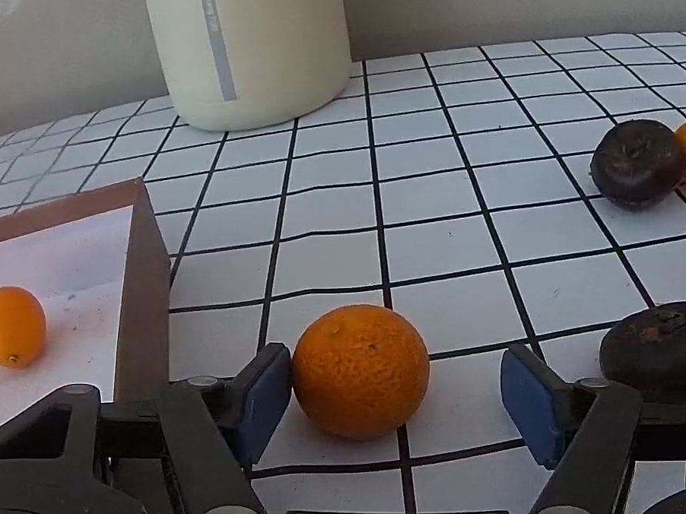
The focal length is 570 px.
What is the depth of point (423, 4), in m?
0.461
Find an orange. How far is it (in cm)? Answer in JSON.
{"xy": [358, 361], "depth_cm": 14.8}
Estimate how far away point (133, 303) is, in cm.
16.8
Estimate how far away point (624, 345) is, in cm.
15.5
